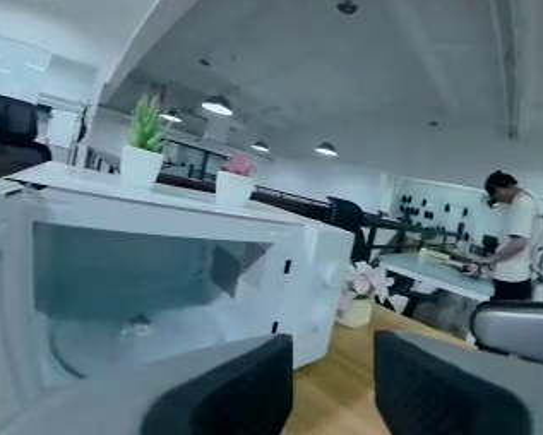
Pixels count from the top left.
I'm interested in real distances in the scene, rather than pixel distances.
The direct distance between pixel (117, 261) and pixel (132, 218) works out to 0.3 m.
The estimated distance from pixel (353, 21) to pixel (305, 153) is 3.3 m.
Between pixel (146, 351) and pixel (377, 59), the distance is 4.0 m.
